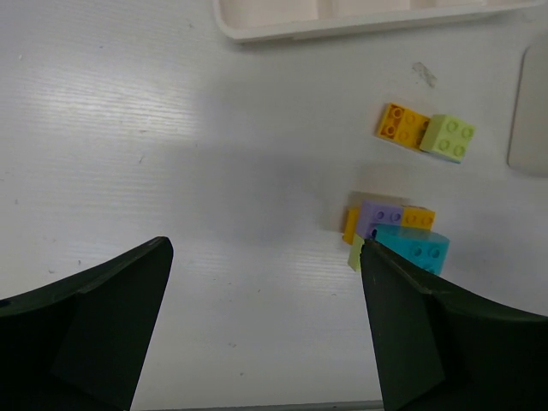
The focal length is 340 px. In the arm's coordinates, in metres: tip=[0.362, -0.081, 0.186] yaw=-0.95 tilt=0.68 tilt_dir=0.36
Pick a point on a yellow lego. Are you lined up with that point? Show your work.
Yellow lego: at (404, 126)
Where the gripper would land, going straight down: (229, 185)
Offset right in the image ≈ 0.161 m
Offset up in the image ≈ 0.056 m
Image right, in the arm's axes = (cos(yaw), sin(yaw)) = (cos(-0.95), sin(-0.95)) = (0.582, -0.813)
Image up, in the arm's axes = (-sin(yaw), cos(yaw)) = (0.813, 0.582)
Move = offset right × image right + offset up × image up = 0.161 × (0.582, -0.813) + 0.056 × (0.813, 0.582) = (0.139, -0.098) m
Target = tip + move = (0.362, -0.081) + (0.139, -0.098) = (0.501, -0.179) m
Distance to move = √(0.139² + (-0.098)²) = 0.170 m
Lined up (within 0.02 m)? 0.170 ≥ 0.02, so no
